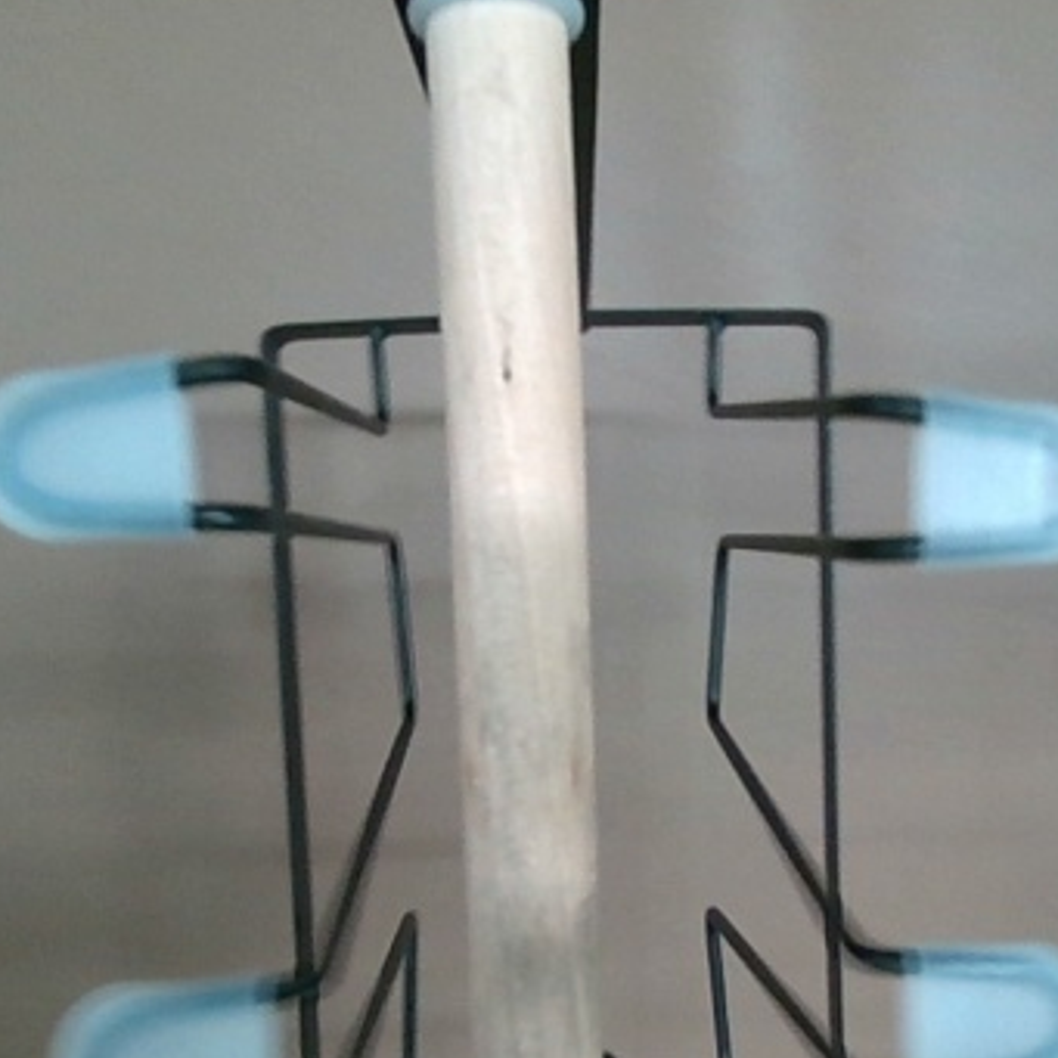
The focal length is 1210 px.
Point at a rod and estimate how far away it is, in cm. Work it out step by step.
Pixel: (497, 57)
Endpoints: (460, 697), (590, 691)
Span in the image = √((590 - 460)² + (697 - 691)²) = 130 px
Actual span ≈ 1.4 cm
Distance = focal length · actual span / span in the image = 1210 · 1.4 / 130 = 13.0 cm
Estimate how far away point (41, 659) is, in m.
0.398
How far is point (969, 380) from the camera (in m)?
0.436
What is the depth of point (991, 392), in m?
0.438
